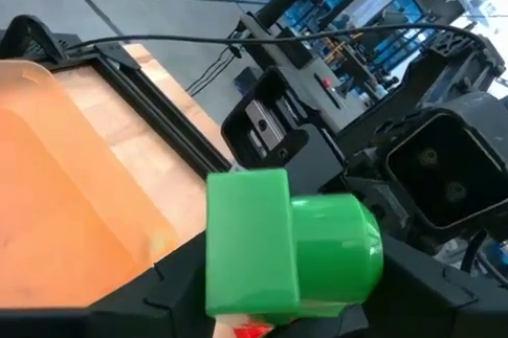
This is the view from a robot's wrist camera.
From the jaws, how far left or right is the flat underside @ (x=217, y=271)? No need to be exact. 17 millimetres left
What distance separates the flat underside from the camera? No need to be exact. 70 millimetres
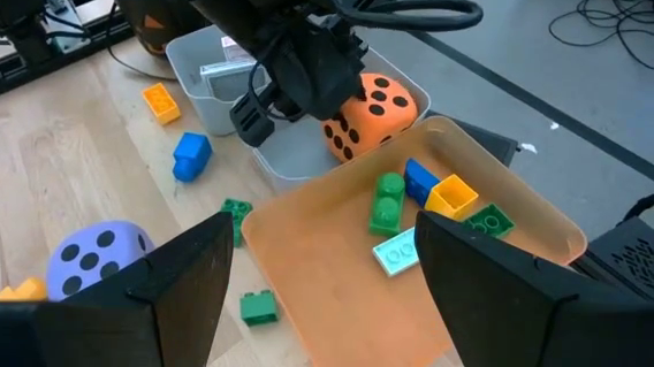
From the jaws, how far left or right is the small grey plastic bin @ (x=291, y=160)? No need to be exact. 5 millimetres left
What distance separates the small grey plastic bin @ (x=291, y=160) from the camera? No need to be exact. 472 millimetres
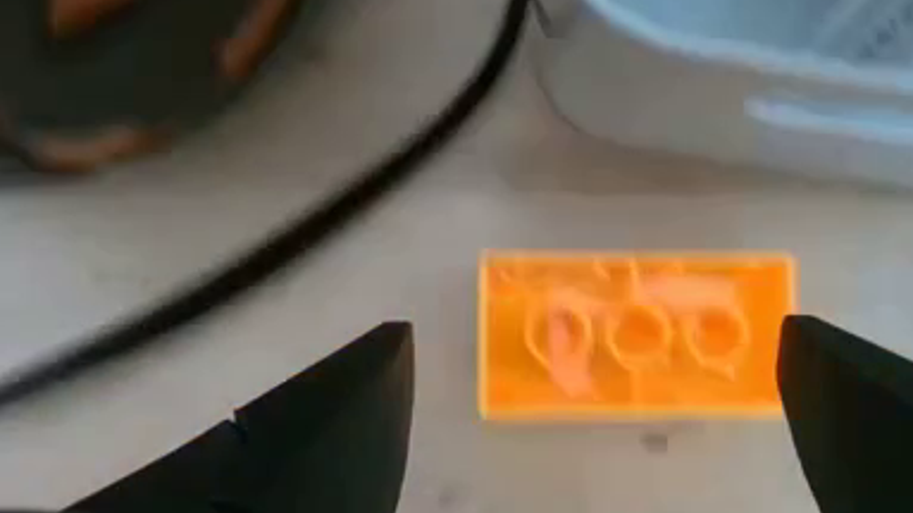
From the jaws, how far left or right is the orange block? No need to be exact. 13 millimetres right
What distance separates the orange block from the camera? No need to be exact. 158 millimetres
